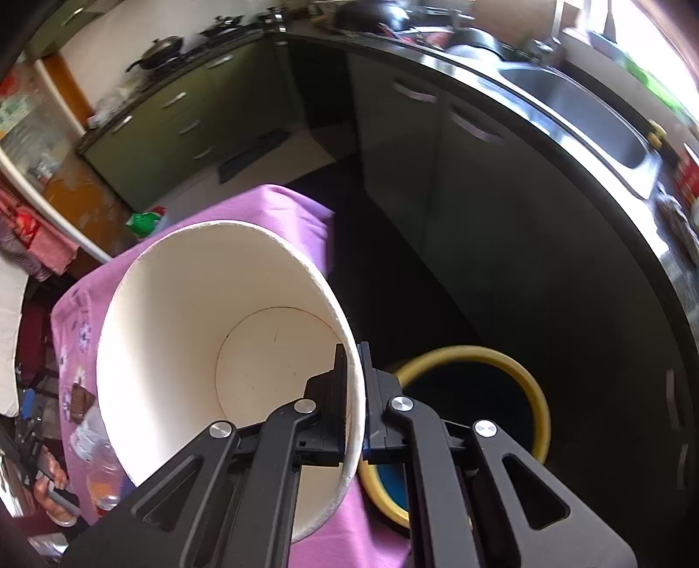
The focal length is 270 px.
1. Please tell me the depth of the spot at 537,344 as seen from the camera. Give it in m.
0.51m from the camera.
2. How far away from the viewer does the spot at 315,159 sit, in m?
Approximately 1.36m.
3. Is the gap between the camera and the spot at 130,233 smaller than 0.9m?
no
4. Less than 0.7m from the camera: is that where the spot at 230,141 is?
no
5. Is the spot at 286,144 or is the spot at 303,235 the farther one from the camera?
It would be the spot at 286,144.
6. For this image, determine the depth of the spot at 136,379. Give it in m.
Somewhere near 0.12m.
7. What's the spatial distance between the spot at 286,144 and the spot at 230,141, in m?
It comes to 0.36m.
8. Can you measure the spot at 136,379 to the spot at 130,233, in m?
It's about 1.77m.
